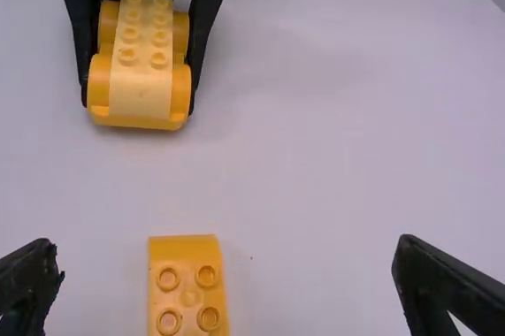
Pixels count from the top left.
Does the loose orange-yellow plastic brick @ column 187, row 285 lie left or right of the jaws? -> Going by the photo, left.
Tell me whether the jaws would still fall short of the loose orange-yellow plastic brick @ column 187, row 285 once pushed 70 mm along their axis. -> No
